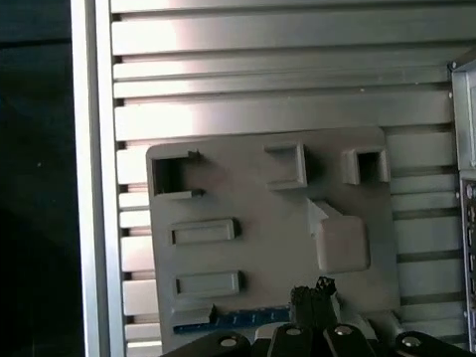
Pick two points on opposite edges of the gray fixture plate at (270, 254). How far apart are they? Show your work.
Actual span ≈ 15.3 cm
Edges: (263, 135), (279, 304)
Span in pixels = √((279 - 263)² + (304 - 135)²) = 170 px
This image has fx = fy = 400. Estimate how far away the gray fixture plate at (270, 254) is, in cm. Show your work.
Depth = focal length × actual span / span in pixels = 400 × 15.3 / 170 = 36.0 cm
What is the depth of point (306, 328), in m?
0.111
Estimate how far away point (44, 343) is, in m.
1.154
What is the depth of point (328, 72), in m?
0.369
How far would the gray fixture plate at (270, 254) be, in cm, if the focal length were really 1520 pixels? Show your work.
Depth = focal length × actual span / span in pixels = 1520 × 15.3 / 170 = 136.8 cm
